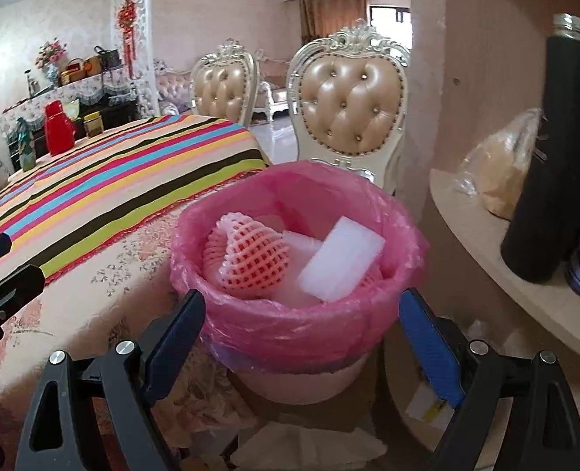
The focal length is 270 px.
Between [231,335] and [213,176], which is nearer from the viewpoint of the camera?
[231,335]

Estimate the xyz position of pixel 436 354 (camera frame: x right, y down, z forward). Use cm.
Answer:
(4.8, 4.0, 7.4)

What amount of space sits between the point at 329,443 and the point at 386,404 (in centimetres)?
14.3

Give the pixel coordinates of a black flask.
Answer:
[558,151]

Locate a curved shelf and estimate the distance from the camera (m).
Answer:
[493,245], 0.202 m

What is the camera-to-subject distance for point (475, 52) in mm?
224

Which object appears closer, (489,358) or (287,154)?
(489,358)

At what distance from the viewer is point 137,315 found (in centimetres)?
22.0

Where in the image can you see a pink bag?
[301, 326]

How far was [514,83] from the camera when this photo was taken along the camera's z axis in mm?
209

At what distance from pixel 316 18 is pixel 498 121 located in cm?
585.7

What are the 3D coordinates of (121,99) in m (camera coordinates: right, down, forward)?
(-1.892, -1.461, 2.272)

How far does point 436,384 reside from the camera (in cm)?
6.9

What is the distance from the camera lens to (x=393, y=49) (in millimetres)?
717

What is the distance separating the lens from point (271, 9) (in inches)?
150.33

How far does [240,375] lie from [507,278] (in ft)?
1.042

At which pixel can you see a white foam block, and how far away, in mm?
[340,260], 250 mm

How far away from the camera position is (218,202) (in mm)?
283

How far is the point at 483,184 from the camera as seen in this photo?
9.79 inches

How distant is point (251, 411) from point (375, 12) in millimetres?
5784

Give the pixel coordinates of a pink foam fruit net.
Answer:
[249,256]
